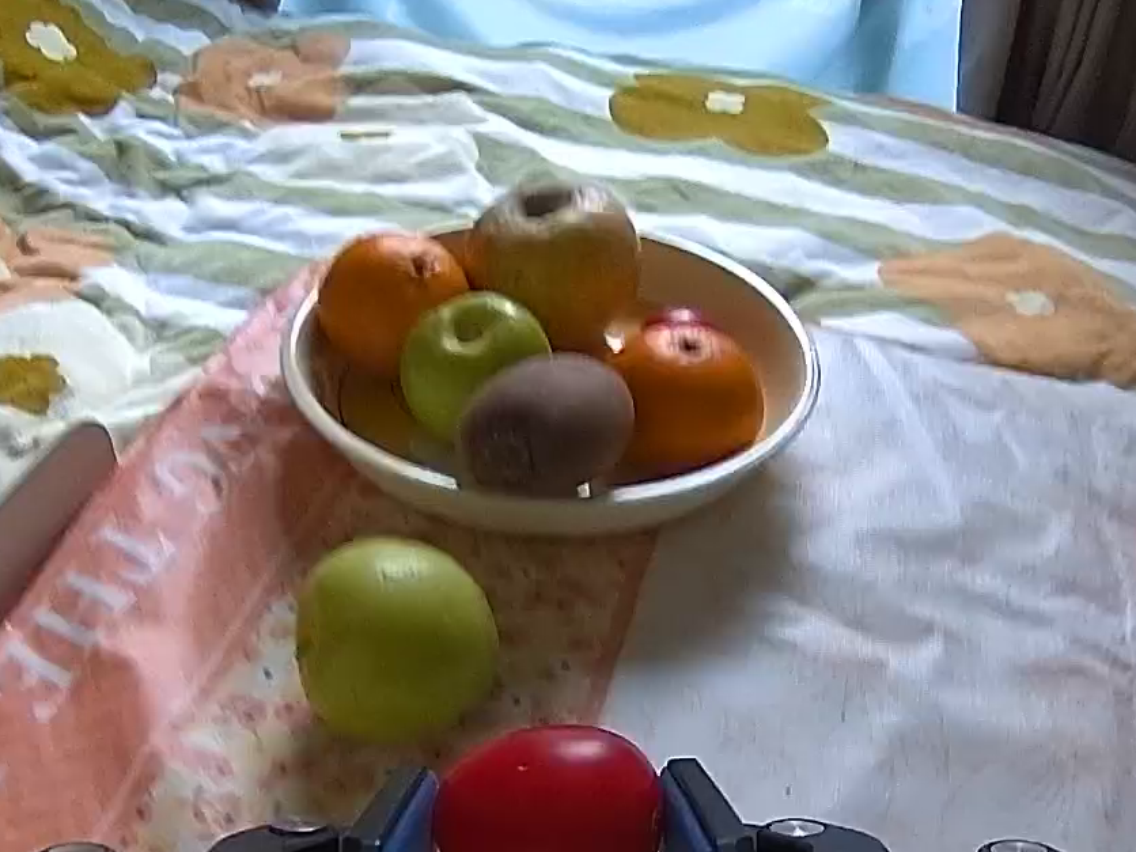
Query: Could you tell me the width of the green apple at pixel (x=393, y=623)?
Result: 53 millimetres.
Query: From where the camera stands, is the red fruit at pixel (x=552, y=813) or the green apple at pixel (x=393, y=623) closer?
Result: The red fruit.
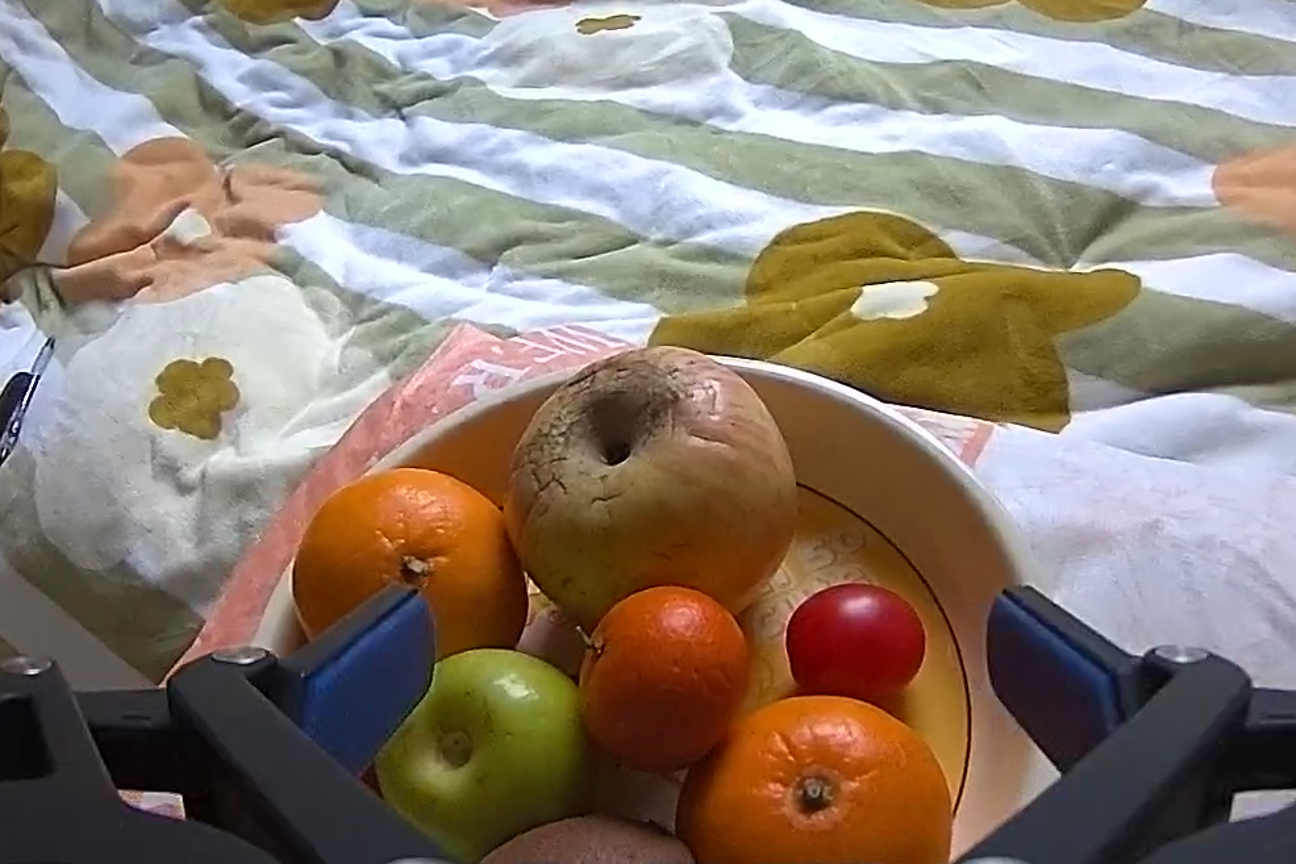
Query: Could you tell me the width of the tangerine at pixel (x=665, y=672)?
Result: 33 millimetres.
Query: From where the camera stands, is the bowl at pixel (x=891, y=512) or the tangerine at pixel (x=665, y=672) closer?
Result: The tangerine.
